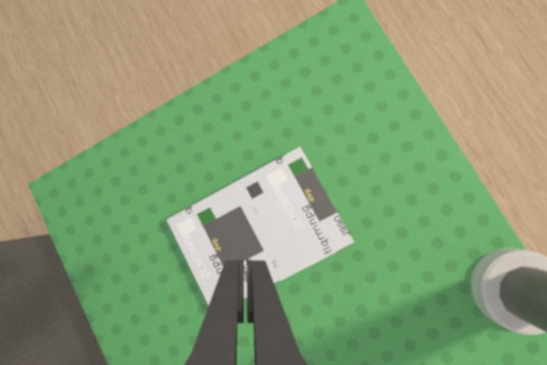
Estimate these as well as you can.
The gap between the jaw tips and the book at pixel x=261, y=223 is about 0.226 meters.
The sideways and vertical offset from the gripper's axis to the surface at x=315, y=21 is 0.093 meters to the right and 0.135 meters up.
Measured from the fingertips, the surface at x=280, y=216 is 0.226 meters away.
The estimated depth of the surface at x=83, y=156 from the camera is 0.393 meters.
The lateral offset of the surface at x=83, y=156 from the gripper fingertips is 0.227 meters to the left.
